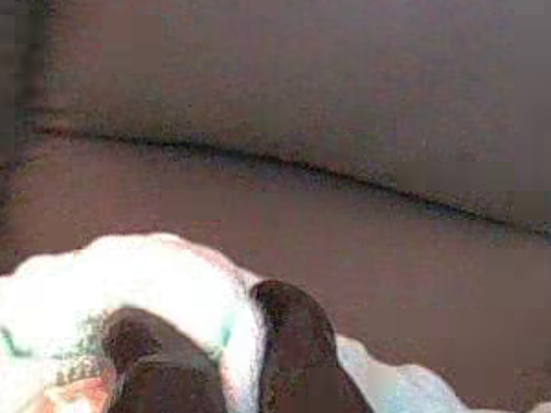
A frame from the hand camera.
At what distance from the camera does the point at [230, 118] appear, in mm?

It's about 610 millimetres away.

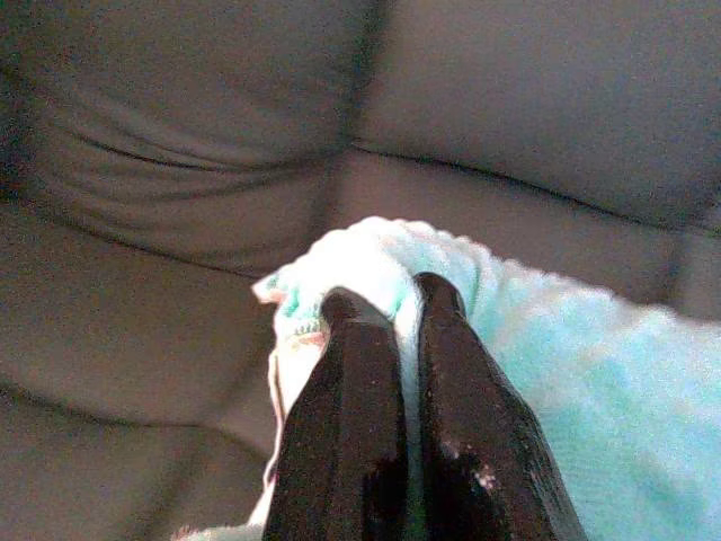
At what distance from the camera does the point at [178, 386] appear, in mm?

It's about 532 millimetres away.

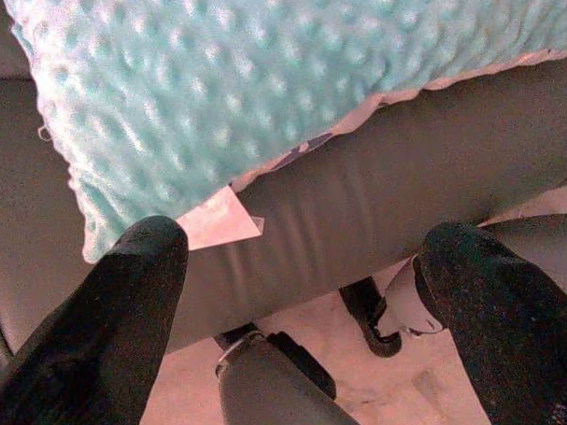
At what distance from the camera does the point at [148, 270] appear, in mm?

It's about 75 millimetres away.

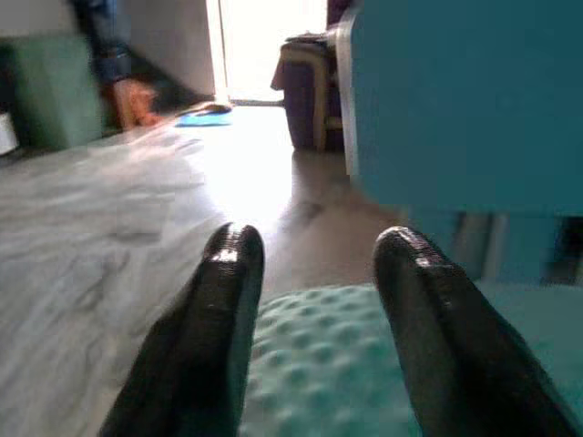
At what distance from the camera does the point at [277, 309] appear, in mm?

It's about 256 millimetres away.

